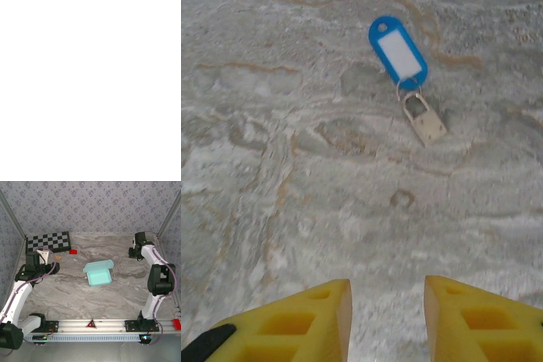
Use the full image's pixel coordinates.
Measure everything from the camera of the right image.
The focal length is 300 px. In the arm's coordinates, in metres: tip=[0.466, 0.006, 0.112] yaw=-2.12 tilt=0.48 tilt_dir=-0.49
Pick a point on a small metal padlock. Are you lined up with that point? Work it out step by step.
Small metal padlock: pixel (424, 123)
Spot straight below the gripper: (391, 242)
Offset right in the picture ≈ 0.021 m
Offset up in the picture ≈ 0.071 m
Picture right, in the arm's axes = (cos(yaw), sin(yaw)) = (cos(-2.12), sin(-2.12)) = (-0.522, -0.853)
Picture up, in the arm's axes = (-sin(yaw), cos(yaw)) = (0.853, -0.522)
Move = offset right × picture right + offset up × picture up = 0.021 × (-0.522, -0.853) + 0.071 × (0.853, -0.522) = (0.050, -0.055) m
Goal = tip + move = (0.466, 0.006) + (0.050, -0.055) = (0.516, -0.049) m
Length of the move = √(0.050² + (-0.055)²) = 0.074 m
Lined up (within 0.02 m)? 0.074 ≥ 0.02, so no
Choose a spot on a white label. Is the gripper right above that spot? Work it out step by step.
White label: pixel (399, 52)
Spot straight below the gripper: (391, 242)
Offset right in the picture ≈ 0.007 m
Offset up in the picture ≈ 0.117 m
Picture right, in the arm's axes = (cos(yaw), sin(yaw)) = (cos(-2.12), sin(-2.12)) = (-0.522, -0.853)
Picture up, in the arm's axes = (-sin(yaw), cos(yaw)) = (0.853, -0.522)
Move = offset right × picture right + offset up × picture up = 0.007 × (-0.522, -0.853) + 0.117 × (0.853, -0.522) = (0.096, -0.067) m
Goal = tip + move = (0.466, 0.006) + (0.096, -0.067) = (0.562, -0.061) m
Length of the move = √(0.096² + (-0.067)²) = 0.117 m
Lined up (within 0.02 m)? 0.117 ≥ 0.02, so no
